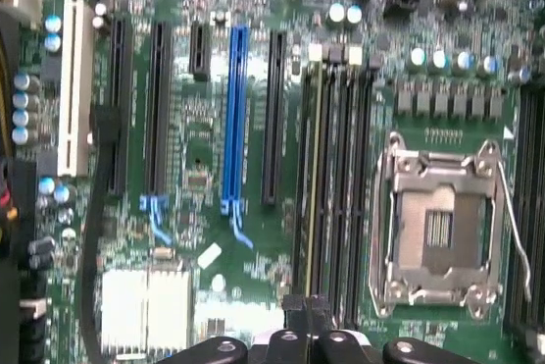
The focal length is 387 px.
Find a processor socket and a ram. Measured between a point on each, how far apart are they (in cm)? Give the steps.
Processor socket: at (440, 225), depth ≈ 21.5 cm
Ram: at (313, 175), depth ≈ 21.0 cm
Offset in the image plane ≈ 7.7 cm
Depth offset = 21.5 − 21.0 = 0.5 cm
Straight-line distance = √(offset in the image plane² + depth offset²) = √(7.7² + 0.5²) = 7.7 cm
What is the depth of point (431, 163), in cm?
21.2
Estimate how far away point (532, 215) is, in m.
0.218
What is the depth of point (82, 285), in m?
0.199
